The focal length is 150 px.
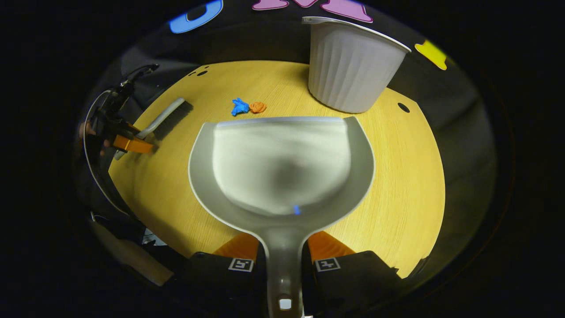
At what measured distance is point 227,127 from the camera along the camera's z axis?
0.615 ft

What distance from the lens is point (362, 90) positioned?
217mm

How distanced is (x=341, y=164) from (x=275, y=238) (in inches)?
5.01

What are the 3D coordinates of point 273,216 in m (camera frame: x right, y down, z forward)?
(-0.011, 0.069, 0.150)

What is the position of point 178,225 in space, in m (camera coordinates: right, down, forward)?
(-0.203, 0.140, 0.191)

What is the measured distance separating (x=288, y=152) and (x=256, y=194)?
0.072 metres

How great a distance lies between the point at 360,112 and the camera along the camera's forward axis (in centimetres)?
29.7

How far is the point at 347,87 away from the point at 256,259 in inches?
12.96

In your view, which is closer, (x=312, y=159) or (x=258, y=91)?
(x=312, y=159)

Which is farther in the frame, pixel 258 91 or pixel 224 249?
pixel 258 91

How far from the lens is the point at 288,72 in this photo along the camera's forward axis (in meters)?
0.415

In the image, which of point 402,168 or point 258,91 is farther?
point 258,91

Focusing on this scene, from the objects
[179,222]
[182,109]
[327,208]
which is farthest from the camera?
[182,109]

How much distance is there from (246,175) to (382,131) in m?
0.335

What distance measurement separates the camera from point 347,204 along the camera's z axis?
12.9 cm

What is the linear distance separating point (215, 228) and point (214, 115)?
0.301 m

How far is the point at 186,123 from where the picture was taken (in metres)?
0.312

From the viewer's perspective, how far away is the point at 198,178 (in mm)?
142

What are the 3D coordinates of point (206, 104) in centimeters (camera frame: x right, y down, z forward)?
(-23.0, -20.0, 34.6)

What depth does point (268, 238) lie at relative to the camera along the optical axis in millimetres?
105

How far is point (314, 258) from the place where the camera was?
7.5 cm

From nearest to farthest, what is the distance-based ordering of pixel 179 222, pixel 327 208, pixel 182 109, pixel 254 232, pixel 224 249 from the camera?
pixel 224 249 < pixel 254 232 < pixel 327 208 < pixel 179 222 < pixel 182 109

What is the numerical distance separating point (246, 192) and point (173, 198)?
0.191m
